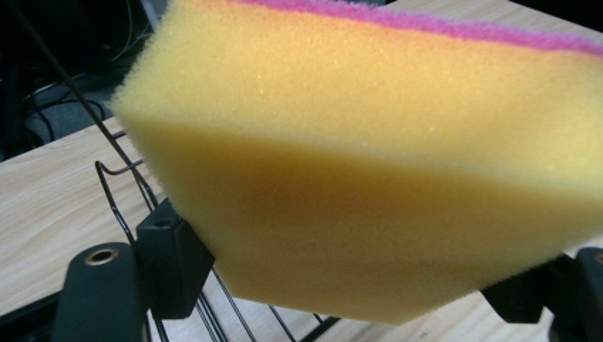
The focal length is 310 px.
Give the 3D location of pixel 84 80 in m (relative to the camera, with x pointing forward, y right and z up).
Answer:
(1.537, -1.090, 0.455)

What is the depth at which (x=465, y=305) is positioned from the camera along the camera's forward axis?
20.7cm

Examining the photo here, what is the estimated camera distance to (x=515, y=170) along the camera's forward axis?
0.113 ft

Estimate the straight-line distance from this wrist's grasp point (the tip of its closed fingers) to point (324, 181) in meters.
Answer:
0.073

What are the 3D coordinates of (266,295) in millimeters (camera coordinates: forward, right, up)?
(102, -12, -41)

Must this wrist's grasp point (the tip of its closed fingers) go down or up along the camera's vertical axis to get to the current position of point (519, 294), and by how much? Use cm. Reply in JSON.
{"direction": "down", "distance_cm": 2.2}

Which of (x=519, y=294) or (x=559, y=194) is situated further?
(x=519, y=294)

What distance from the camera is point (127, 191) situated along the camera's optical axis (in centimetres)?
28.1

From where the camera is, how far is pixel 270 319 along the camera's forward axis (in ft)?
0.683

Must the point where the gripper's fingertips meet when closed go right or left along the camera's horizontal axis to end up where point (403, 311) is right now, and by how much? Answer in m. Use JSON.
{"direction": "right", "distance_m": 0.020}

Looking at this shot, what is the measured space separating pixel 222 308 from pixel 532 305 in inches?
7.44

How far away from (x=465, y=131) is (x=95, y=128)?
390mm

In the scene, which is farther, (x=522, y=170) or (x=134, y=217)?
(x=134, y=217)

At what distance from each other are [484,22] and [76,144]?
54.1 cm

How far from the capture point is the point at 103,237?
25.2 cm

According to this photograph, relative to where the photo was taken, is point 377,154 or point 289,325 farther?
point 289,325

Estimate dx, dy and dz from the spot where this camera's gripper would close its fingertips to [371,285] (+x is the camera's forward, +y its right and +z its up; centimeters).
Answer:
(-3.9, 0.7, -2.0)

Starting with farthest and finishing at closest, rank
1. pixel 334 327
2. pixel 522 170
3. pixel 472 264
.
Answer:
pixel 334 327 → pixel 472 264 → pixel 522 170

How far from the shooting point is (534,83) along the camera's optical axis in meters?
0.039

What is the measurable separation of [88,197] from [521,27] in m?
0.561

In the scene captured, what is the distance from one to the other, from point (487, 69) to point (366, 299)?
68 millimetres

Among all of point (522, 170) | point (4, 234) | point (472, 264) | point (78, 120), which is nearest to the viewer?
point (522, 170)

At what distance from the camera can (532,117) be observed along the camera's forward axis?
3.7 centimetres

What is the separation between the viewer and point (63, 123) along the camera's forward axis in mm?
1387

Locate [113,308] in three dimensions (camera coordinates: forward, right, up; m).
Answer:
(0.052, -0.032, -0.023)

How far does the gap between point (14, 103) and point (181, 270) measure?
179.0 cm

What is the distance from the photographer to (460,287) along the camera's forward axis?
6.6cm
